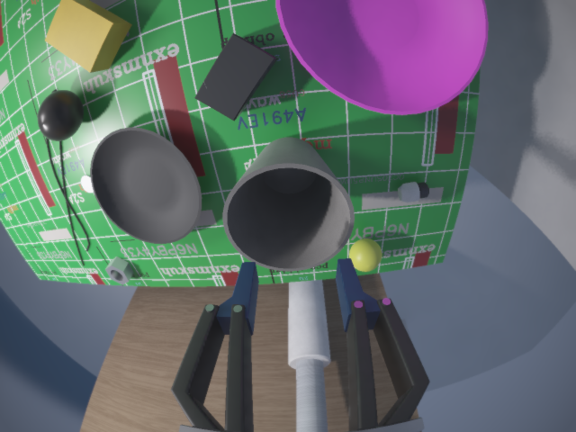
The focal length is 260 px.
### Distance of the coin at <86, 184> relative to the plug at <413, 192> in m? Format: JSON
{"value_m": 0.395}

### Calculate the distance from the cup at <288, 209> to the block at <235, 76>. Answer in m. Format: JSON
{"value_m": 0.132}

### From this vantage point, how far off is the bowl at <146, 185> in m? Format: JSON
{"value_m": 0.262}

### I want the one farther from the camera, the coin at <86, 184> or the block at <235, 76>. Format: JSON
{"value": "coin"}

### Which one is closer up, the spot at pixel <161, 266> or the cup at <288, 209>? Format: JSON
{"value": "cup at <288, 209>"}

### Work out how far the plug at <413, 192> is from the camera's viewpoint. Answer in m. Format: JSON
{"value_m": 0.246}

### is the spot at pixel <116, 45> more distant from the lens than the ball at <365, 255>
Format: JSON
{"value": false}

